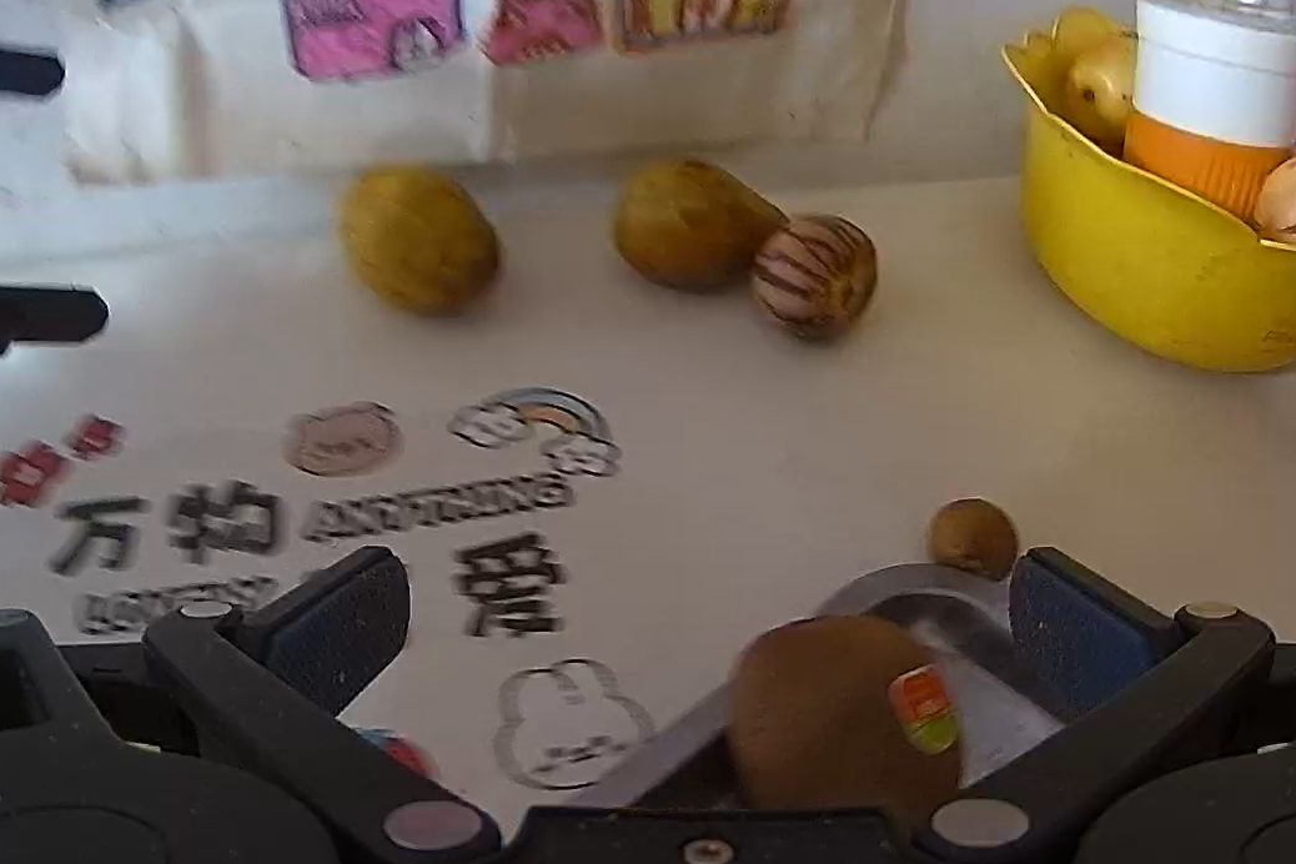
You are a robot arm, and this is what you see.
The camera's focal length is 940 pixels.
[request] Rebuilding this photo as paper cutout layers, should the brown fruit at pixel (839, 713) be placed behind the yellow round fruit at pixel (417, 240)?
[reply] no
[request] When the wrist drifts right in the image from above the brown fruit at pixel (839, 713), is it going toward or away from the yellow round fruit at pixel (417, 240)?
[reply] away from
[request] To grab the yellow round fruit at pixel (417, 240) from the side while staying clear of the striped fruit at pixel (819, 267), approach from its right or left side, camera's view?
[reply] left
